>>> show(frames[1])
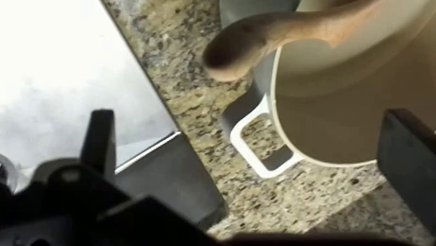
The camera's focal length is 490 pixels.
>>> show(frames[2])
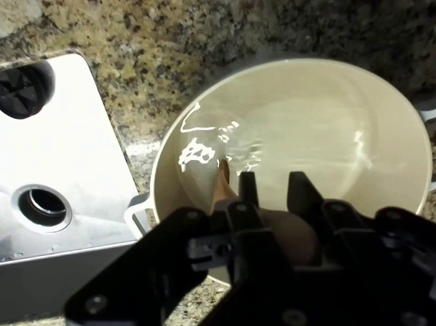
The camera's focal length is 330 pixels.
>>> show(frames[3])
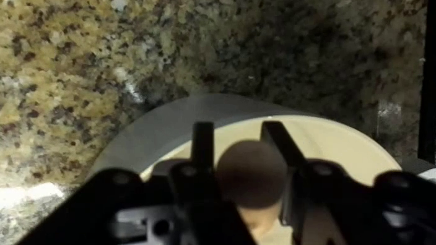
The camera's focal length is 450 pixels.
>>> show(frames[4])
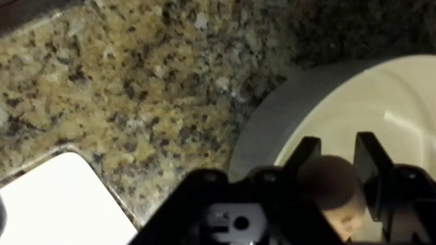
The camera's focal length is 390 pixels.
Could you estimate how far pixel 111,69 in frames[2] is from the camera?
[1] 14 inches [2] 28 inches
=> [1]
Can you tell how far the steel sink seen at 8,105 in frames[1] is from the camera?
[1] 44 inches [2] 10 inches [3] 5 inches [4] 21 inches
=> [4]
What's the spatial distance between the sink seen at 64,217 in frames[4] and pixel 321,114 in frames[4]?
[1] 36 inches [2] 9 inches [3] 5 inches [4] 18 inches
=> [2]
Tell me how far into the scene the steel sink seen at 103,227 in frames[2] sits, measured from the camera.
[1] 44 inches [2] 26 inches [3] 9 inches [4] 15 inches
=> [2]
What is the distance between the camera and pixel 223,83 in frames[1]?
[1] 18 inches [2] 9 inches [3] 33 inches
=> [1]
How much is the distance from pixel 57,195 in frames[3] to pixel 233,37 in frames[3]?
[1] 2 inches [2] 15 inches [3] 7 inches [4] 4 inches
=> [3]
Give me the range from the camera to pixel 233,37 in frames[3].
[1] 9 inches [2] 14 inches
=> [2]
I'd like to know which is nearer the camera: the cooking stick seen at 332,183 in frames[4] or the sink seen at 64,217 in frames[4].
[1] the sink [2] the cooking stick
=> [2]
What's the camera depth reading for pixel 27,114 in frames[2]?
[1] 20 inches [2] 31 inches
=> [1]
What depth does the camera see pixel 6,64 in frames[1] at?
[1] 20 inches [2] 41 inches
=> [1]
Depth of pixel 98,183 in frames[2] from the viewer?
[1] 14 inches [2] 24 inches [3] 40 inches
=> [2]
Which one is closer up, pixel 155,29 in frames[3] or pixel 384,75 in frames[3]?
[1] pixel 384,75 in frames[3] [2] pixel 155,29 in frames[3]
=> [2]
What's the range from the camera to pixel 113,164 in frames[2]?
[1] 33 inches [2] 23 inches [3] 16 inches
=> [2]
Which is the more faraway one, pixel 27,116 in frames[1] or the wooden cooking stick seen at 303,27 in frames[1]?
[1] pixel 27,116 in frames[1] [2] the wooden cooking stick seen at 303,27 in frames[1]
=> [1]
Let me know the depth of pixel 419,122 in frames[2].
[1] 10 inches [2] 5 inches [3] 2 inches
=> [1]
